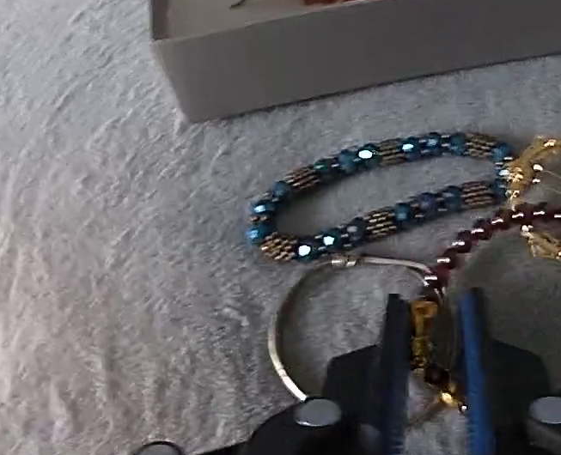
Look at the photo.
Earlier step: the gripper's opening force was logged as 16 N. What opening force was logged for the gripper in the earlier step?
16 N
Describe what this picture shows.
A gripper is over several pieces of jewelry, including beaded bracelets and a metal bangle, lying on a soft grey surface near a grey box.
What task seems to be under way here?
Picking up jewelry
does the surface at (3, 257) sit further than 0.3 meters away from the lens
Yes or no?
no
Identify whichever of the point near (9, 147) and the surface at (187, 347) lies farther from the camera.
the point near (9, 147)
Depth reading at the tray near (481, 61)? Report lengths in m. No need to be exact.
about 0.16 meters
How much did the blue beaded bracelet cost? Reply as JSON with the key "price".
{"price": "can't tell from the photo"}
depth of the surface at (346, 160)
Report lengths in m. No need to be exact.
about 0.15 meters
